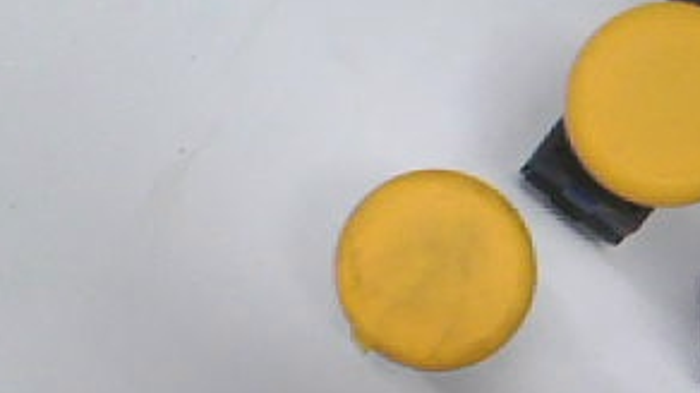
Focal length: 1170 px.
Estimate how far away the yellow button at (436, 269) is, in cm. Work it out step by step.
Real size ≈ 3.7 cm
Endpoints: (436, 171), (436, 370)
Size in the image = 370 − 171 = 199 px
Depth = focal length × real size ÷ size in the image = 1170 × 3.7 ÷ 199 = 21.8 cm
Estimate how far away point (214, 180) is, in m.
0.293
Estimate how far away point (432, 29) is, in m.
0.293
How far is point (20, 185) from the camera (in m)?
0.293
